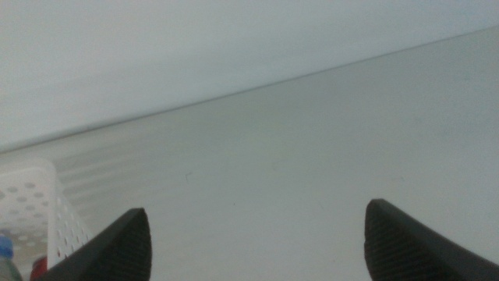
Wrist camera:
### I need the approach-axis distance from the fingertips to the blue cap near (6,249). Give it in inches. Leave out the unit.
7.1

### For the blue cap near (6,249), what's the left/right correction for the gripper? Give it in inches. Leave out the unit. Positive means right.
-9.4

